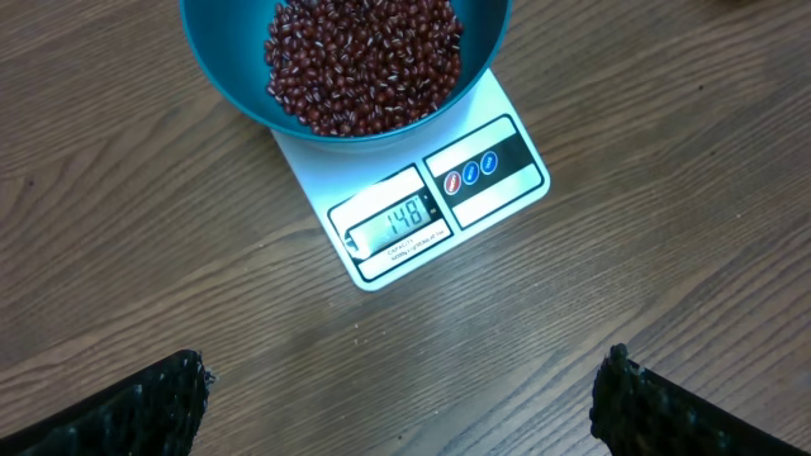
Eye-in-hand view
Is the white scale @ 407,198 less than 340 mm from the gripper's fingertips? yes
Horizontally speaking, is the blue bowl @ 223,23 right of the tool tip? no
Advance the TCP 400 mm along its approach direction: would it remain short of the blue bowl @ 223,23? no
Which way in the onboard image, up or down, gets the tool pointing at the blue bowl @ 223,23? up
